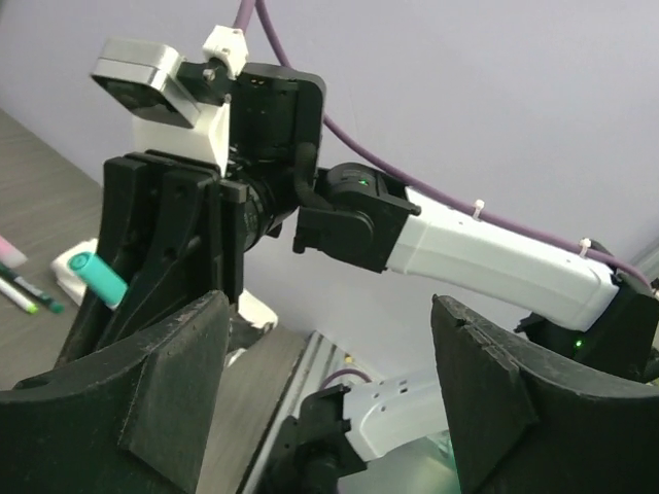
How much further from the lens than the spot at pixel (x=112, y=422) is the spot at pixel (x=475, y=444), in cm?
Looks like 2.9 cm.
How much further from the lens than the spot at pixel (x=656, y=459) is the spot at pixel (x=26, y=74), in cm?
Looks like 67.2 cm.
How much further from the lens than the spot at pixel (x=60, y=320) is the spot at pixel (x=440, y=86), in cm?
Looks like 9.9 cm.
Find the depth of the spot at pixel (x=588, y=284). In cm, please.
Looks like 33.6 cm.
how far is the spot at pixel (x=588, y=284) from the spot at pixel (x=475, y=444) in real life
In cm, please.
They're about 28.6 cm apart.
